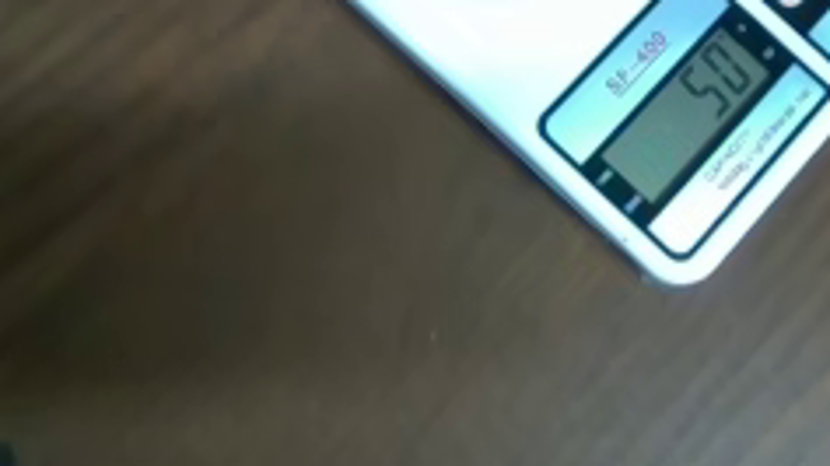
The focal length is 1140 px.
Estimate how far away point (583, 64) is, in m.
0.31
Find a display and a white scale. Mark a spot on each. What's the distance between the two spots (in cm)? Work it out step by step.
Display: pixel (712, 85), depth ≈ 31.7 cm
White scale: pixel (660, 19), depth ≈ 32.0 cm
Offset across the image ≈ 2.4 cm
Depth offset = 32.0 - 31.7 = 0.3 cm
Straight-line distance = √(offset across the image² + depth offset²) = √(2.4² + 0.3²) = 2.4 cm
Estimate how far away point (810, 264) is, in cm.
31.9
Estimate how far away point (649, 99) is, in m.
0.31
